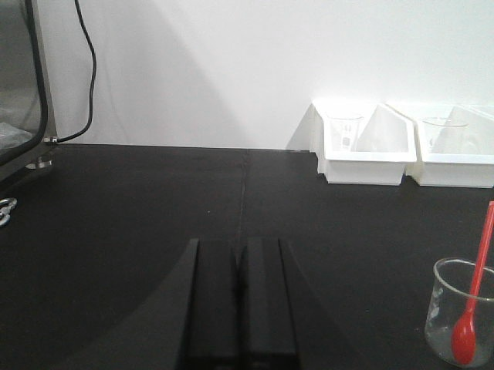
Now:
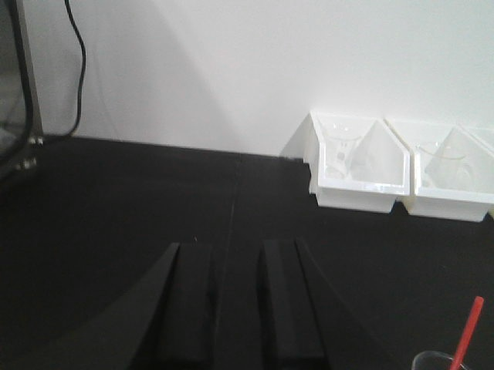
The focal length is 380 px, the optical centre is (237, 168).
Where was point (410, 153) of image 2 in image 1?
[413, 123]
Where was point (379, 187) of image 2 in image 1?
[386, 156]
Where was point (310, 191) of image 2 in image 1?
[319, 172]
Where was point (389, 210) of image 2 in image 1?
[399, 182]
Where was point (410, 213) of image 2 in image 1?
[420, 184]
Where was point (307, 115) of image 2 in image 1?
[310, 105]
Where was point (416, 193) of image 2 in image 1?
[423, 160]
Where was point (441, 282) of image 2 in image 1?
[458, 234]
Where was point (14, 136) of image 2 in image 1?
[29, 134]
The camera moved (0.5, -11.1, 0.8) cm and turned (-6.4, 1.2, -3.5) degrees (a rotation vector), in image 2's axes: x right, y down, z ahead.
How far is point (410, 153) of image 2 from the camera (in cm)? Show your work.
Match in image 1: (413, 123)
Lens distortion: small
Without the rotation = (413, 123) rotated by (6.4, -1.2, 3.5) degrees = (410, 91)
Parallax in y = 91 - 153 = -62 px
Pixels from centre = 91 - 168 = -77 px
Depth = (focal length · move down - pixels from centre · move ahead) / parallax = (380 · (-11.1) - (-77) · 0.8) / (-62) = (-4218 - (-61.6)) / (-62) = -4156.4 / (-62) = 67.0 cm
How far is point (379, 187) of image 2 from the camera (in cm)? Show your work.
Match in image 1: (386, 156)
Lens distortion: small
Without the rotation = (386, 156) rotated by (6.4, -1.2, 3.5) degrees = (380, 122)
Parallax in y = 122 - 187 = -65 px
Pixels from centre = 122 - 168 = -46 px
Depth = (focal length · move down - pixels from centre · move ahead) / parallax = (380 · (-11.1) - (-46) · 0.8) / (-65) = (-4218 - (-36.8)) / (-65) = -4181.2 / (-65) = 64.3 cm
